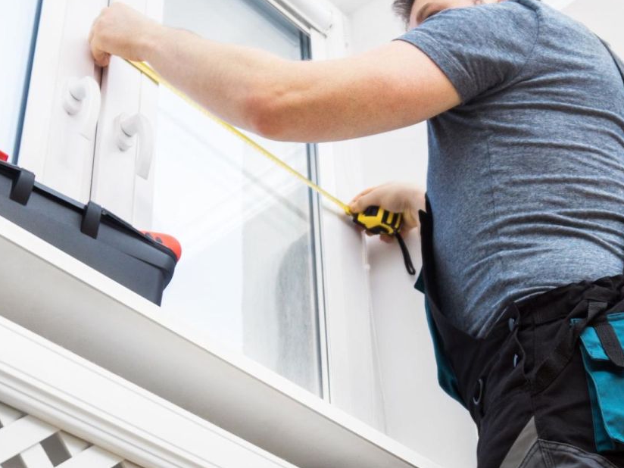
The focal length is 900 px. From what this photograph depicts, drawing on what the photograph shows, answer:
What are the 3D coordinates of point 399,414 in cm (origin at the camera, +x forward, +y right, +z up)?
(170, 16, -34)

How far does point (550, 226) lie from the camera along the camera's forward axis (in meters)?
1.05

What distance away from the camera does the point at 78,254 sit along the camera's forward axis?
976mm

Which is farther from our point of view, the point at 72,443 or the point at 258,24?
the point at 258,24

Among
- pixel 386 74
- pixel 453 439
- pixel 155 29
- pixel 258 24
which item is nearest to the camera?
pixel 386 74

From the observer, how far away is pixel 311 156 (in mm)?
1976

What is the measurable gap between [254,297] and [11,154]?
52 cm

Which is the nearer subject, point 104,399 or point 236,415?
point 104,399

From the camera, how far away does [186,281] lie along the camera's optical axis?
4.89ft

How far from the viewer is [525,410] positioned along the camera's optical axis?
96 centimetres

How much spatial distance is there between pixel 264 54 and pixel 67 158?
43cm

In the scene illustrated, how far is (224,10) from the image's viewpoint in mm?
1976

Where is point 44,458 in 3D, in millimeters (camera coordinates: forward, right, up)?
(762, -231, -194)

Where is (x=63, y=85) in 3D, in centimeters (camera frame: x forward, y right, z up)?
(137, -39, 23)

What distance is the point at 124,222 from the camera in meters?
1.02

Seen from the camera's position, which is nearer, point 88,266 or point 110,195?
point 88,266

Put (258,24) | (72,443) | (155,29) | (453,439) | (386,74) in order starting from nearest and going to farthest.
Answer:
(72,443), (386,74), (155,29), (453,439), (258,24)

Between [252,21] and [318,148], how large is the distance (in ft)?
1.14

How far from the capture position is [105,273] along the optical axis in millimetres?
996

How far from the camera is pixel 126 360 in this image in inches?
36.5

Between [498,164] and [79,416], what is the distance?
0.60 m

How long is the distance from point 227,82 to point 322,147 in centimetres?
95

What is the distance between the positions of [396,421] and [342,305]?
247 millimetres
